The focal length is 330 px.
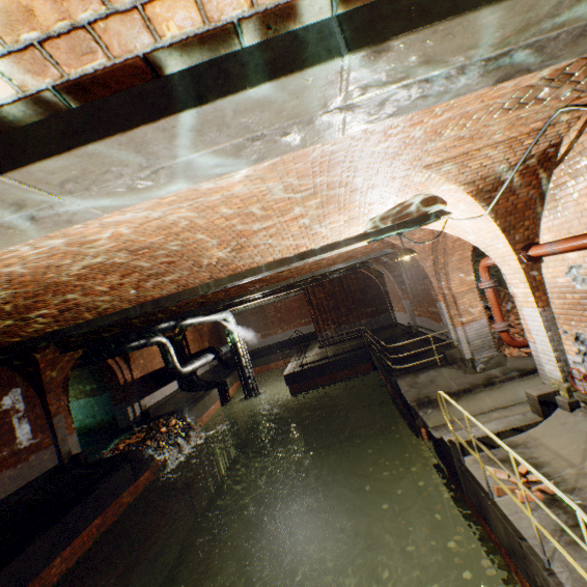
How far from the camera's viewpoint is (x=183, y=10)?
3.11 feet

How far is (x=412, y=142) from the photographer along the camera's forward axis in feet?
10.5

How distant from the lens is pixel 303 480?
16966mm

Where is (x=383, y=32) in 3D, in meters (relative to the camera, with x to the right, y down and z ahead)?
(0.29, -0.85, 1.04)

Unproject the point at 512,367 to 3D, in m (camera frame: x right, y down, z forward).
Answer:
(6.41, 2.15, 9.52)

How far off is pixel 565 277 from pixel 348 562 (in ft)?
37.3

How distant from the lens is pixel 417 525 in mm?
11249

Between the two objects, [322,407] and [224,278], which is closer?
[224,278]

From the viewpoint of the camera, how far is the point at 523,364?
31.2 ft

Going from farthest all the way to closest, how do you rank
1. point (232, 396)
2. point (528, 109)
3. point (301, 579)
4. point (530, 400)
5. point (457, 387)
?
point (232, 396), point (301, 579), point (457, 387), point (530, 400), point (528, 109)

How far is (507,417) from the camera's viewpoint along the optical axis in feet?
20.8

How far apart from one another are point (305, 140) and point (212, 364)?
88.9 feet

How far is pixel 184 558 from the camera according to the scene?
43.0ft

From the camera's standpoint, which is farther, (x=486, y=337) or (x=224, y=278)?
(x=486, y=337)

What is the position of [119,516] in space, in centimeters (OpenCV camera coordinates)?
(-550, 709, 1094)

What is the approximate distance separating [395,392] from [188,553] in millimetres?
10259

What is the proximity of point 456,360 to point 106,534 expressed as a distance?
11.7 metres

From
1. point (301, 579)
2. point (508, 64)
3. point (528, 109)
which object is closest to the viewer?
point (508, 64)

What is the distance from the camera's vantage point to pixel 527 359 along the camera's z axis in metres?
9.74

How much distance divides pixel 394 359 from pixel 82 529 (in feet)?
39.1

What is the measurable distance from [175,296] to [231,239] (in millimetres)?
2198

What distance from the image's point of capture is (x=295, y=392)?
18785 millimetres

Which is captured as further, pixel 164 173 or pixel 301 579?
pixel 301 579
